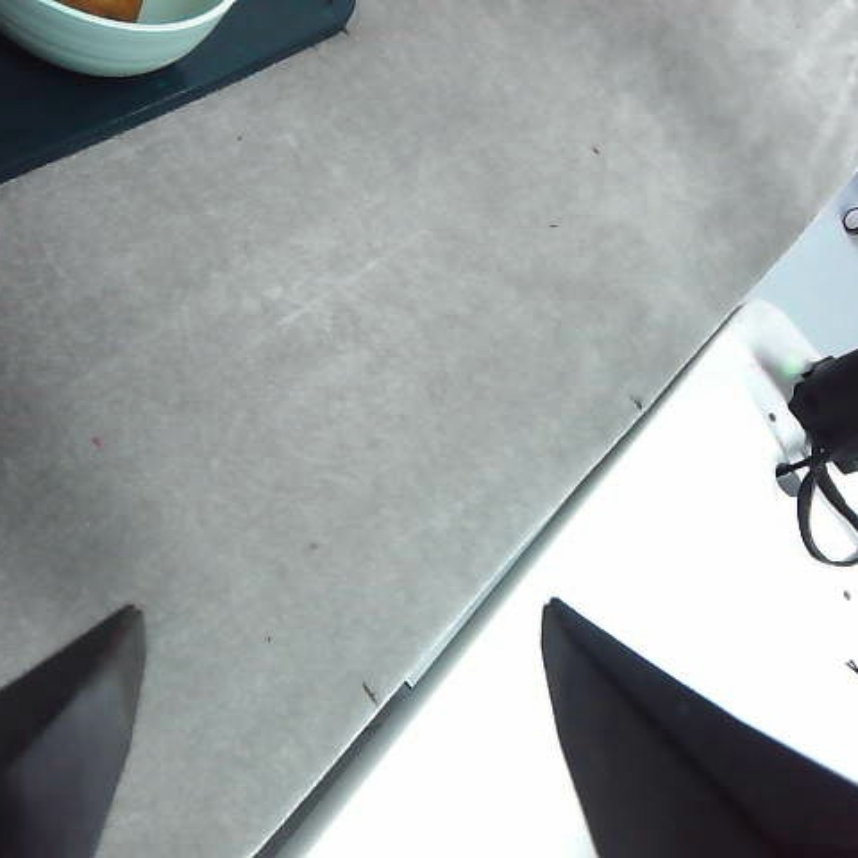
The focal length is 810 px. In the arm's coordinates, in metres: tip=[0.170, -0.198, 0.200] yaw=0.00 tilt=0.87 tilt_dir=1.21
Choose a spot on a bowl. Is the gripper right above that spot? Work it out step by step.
Bowl: pixel (109, 27)
Spot straight below the gripper: (141, 729)
Offset right in the picture ≈ -0.048 m
Offset up in the picture ≈ 0.241 m
Picture right, in the arm's axes = (cos(yaw), sin(yaw)) = (cos(0.00), sin(0.00)) = (1.000, 0.000)
Picture up, in the arm's axes = (-sin(yaw), cos(yaw)) = (0.000, 1.000)
Move = offset right * picture right + offset up * picture up = -0.048 * (1.000, 0.000) + 0.241 * (0.000, 1.000) = (-0.048, 0.241) m
Goal = tip + move = (0.170, -0.198) + (-0.048, 0.241) = (0.122, 0.043) m
Length of the move = sqrt((-0.048)^2 + 0.241^2) = 0.246 m
Lined up (within 0.02 m)? 0.246 >= 0.02, so no
